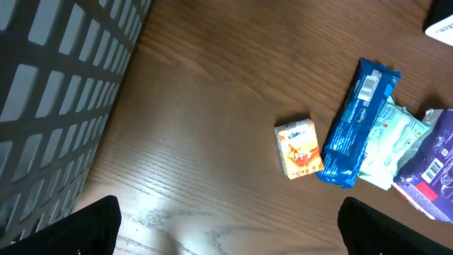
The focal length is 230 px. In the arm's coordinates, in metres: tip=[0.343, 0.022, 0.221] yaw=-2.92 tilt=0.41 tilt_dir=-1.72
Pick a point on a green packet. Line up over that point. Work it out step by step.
Green packet: pixel (397, 128)
Going straight down, the gripper lands at: (201, 139)
Offset right in the image: about 0.276 m
Offset up in the image: about 0.019 m
Image right, in the arm's axes = (cos(yaw), sin(yaw)) = (cos(-2.92), sin(-2.92)) = (-0.976, -0.220)
Image up, in the arm's axes = (-sin(yaw), cos(yaw)) = (0.220, -0.976)
Move = offset right * image right + offset up * image up = 0.276 * (-0.976, -0.220) + 0.019 * (0.220, -0.976) = (-0.265, -0.079) m
New position = tip + move = (0.343, 0.022) + (-0.265, -0.079) = (0.078, -0.057) m
Length of the move = sqrt((-0.265)^2 + (-0.079)^2) = 0.277 m
Lined up before moving (within 0.02 m)? 0.277 >= 0.02, so no
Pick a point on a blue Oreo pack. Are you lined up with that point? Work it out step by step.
Blue Oreo pack: pixel (376, 78)
Going straight down, the gripper lands at: (201, 139)
Offset right in the image: about 0.242 m
Offset up in the image: about 0.088 m
Image right, in the arm's axes = (cos(yaw), sin(yaw)) = (cos(-2.92), sin(-2.92)) = (-0.976, -0.220)
Image up, in the arm's axes = (-sin(yaw), cos(yaw)) = (0.220, -0.976)
Move = offset right * image right + offset up * image up = 0.242 * (-0.976, -0.220) + 0.088 * (0.220, -0.976) = (-0.217, -0.139) m
New position = tip + move = (0.343, 0.022) + (-0.217, -0.139) = (0.126, -0.117) m
Length of the move = sqrt((-0.217)^2 + (-0.139)^2) = 0.258 m
Lined up (within 0.02 m)? 0.258 >= 0.02, so no
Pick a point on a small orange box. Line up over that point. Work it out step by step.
Small orange box: pixel (294, 134)
Going straight down, the gripper lands at: (201, 139)
Offset right in the image: about 0.124 m
Offset up in the image: about 0.011 m
Image right, in the arm's axes = (cos(yaw), sin(yaw)) = (cos(-2.92), sin(-2.92)) = (-0.976, -0.220)
Image up, in the arm's axes = (-sin(yaw), cos(yaw)) = (0.220, -0.976)
Move = offset right * image right + offset up * image up = 0.124 * (-0.976, -0.220) + 0.011 * (0.220, -0.976) = (-0.119, -0.038) m
New position = tip + move = (0.343, 0.022) + (-0.119, -0.038) = (0.224, -0.016) m
Length of the move = sqrt((-0.119)^2 + (-0.038)^2) = 0.125 m
Lined up before moving (within 0.02 m)? 0.125 >= 0.02, so no
